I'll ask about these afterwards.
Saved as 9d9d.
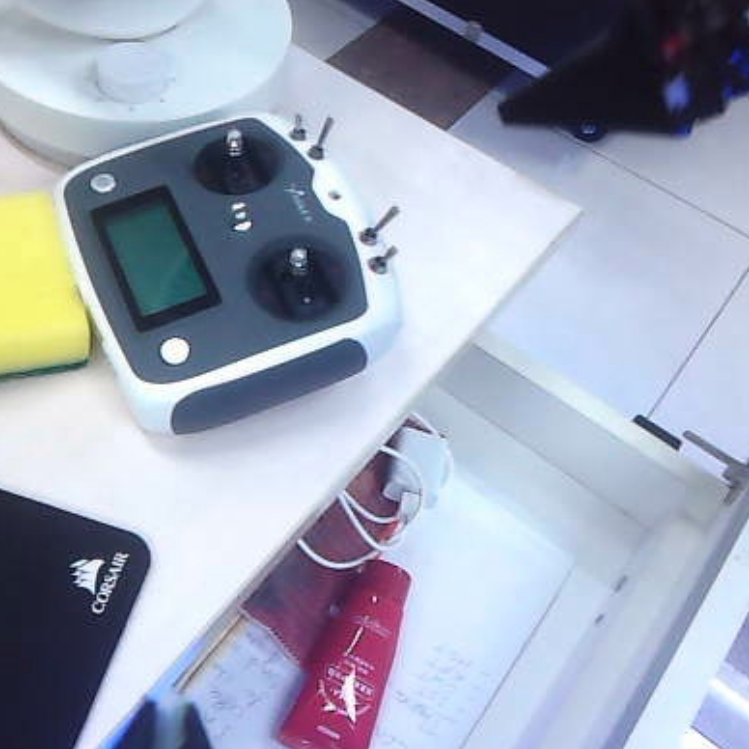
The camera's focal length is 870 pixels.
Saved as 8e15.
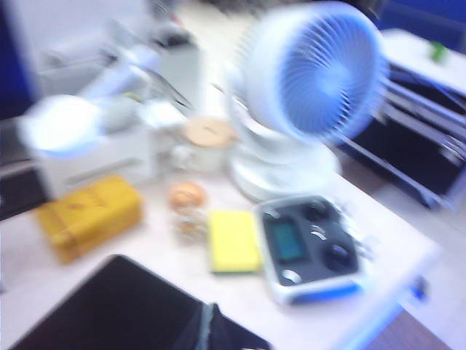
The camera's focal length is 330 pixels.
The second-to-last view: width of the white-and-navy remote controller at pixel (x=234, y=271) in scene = 0.147 m
